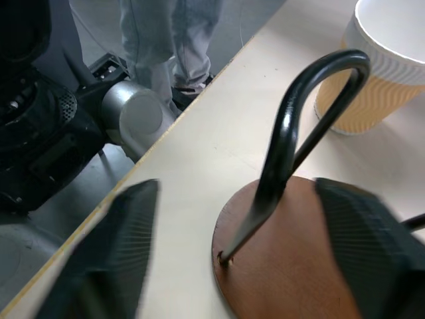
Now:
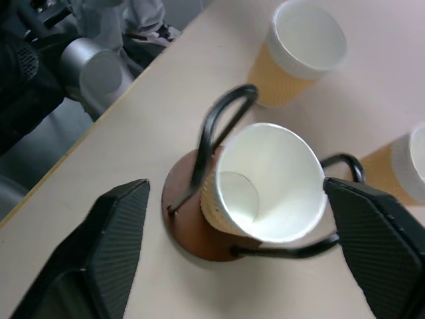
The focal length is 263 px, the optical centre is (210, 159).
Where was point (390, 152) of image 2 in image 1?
out of view
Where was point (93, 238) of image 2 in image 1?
on the gripper
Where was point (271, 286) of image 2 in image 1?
out of view
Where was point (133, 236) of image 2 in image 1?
on the gripper
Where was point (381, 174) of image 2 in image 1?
out of view
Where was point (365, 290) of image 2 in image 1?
on the gripper
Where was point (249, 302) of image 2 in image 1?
out of view
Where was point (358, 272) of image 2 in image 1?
on the gripper
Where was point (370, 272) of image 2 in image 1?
on the gripper
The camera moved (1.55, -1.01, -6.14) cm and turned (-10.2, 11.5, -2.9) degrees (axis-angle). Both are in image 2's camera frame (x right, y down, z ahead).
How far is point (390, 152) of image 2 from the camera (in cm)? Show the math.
Same point in image 1: out of view, so can't triangulate
Depth ≈ 23.6 cm
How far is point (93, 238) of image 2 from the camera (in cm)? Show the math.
Same point in image 1: it moves with the camera, so can't triangulate
Depth ≈ 6.2 cm
